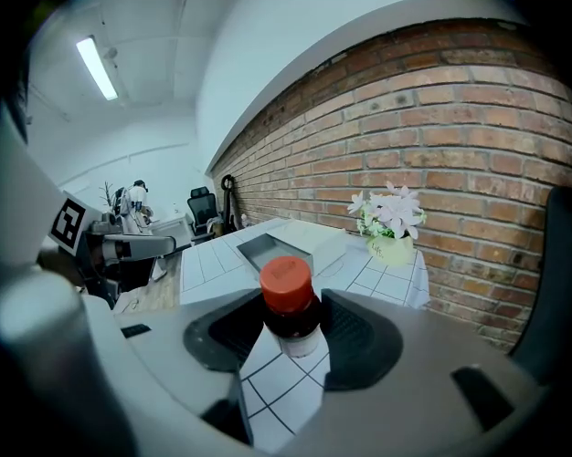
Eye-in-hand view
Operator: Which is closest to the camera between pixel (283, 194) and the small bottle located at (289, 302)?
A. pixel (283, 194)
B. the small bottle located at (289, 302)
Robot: B. the small bottle located at (289, 302)
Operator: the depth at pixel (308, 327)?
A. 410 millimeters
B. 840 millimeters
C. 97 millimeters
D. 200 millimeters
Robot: C. 97 millimeters
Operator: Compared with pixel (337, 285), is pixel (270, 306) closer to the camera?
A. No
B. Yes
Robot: B. Yes
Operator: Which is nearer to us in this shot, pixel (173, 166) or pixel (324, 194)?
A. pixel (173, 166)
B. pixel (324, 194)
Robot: B. pixel (324, 194)
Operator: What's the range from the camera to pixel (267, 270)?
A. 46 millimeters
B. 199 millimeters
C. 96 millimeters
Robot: C. 96 millimeters
